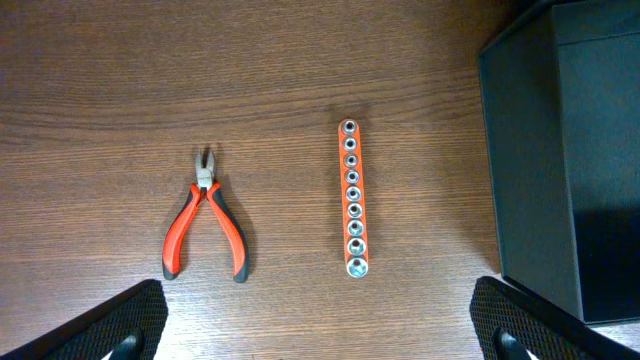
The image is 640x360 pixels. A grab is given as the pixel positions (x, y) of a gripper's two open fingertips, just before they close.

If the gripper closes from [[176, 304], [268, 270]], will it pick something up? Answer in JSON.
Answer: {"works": false, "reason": "slips"}

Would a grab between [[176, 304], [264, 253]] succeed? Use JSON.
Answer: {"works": false, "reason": "off_balance"}

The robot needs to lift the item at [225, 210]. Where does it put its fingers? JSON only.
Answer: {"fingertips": [[156, 258], [246, 220]]}

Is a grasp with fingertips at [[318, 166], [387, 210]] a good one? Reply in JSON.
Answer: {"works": true}

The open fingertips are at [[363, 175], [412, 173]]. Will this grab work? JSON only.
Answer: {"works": false, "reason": "finger_hits_object"}

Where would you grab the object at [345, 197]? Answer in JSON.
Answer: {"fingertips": [[329, 198], [377, 195]]}

